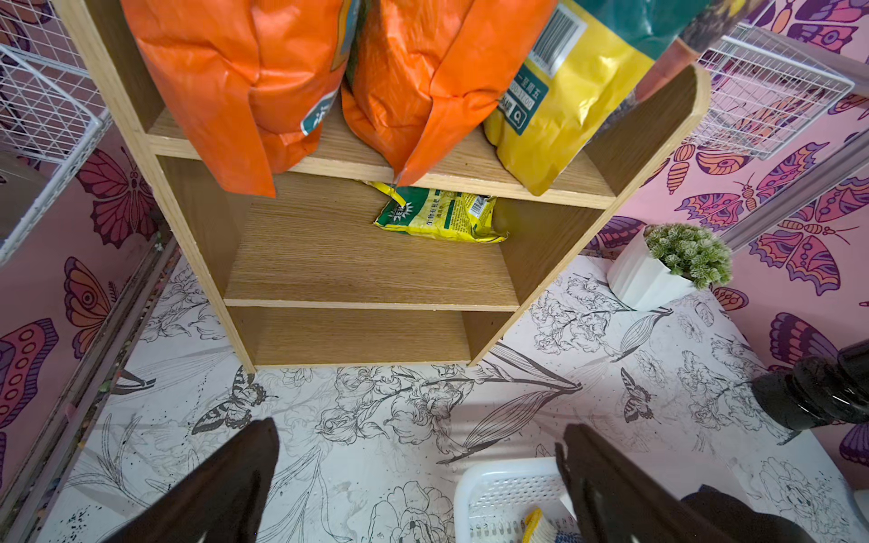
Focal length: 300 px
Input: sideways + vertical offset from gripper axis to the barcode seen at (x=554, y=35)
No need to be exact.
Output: 0.07 m right and 0.12 m up
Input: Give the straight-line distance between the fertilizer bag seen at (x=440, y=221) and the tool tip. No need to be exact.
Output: 0.27 m
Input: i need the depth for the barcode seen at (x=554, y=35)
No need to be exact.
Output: 0.16 m
